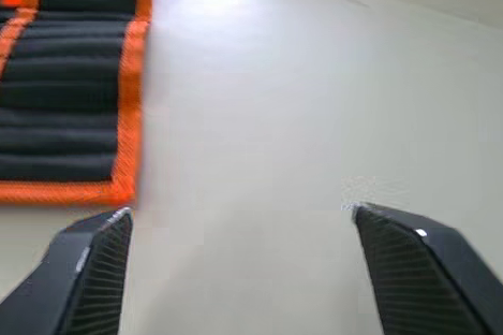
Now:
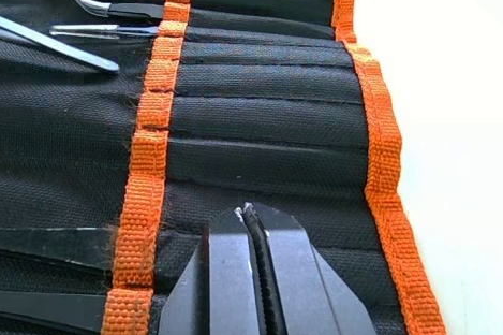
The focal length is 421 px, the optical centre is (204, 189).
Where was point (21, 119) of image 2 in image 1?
out of view
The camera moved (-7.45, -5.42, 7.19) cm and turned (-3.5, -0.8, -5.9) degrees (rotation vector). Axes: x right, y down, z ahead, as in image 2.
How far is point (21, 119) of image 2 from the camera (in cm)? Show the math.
In image 1: out of view, so can't triangulate
Depth: about 12.0 cm
